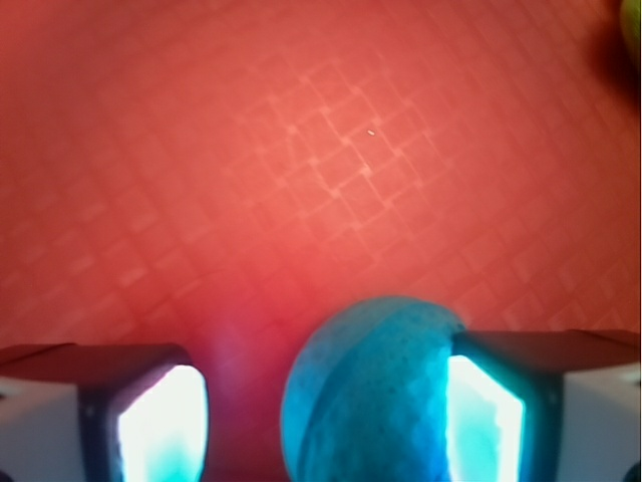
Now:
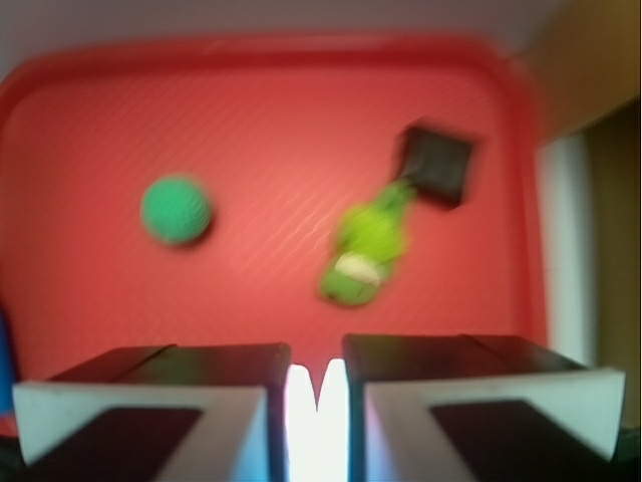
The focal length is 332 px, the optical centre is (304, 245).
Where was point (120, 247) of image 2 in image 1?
out of view
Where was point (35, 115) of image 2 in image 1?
out of view
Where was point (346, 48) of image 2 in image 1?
out of view
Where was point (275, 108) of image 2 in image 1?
out of view
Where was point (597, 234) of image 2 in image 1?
out of view
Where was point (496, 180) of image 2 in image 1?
out of view
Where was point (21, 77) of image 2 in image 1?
out of view
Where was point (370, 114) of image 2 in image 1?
out of view
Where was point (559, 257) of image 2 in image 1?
out of view
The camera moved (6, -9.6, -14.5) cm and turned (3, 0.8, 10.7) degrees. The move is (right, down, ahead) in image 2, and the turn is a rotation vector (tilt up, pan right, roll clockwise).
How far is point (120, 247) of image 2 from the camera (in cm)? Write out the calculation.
In image 1: out of view, so can't triangulate
Depth ≈ 23.0 cm
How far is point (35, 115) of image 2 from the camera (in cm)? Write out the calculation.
In image 1: out of view, so can't triangulate
Depth ≈ 23.7 cm
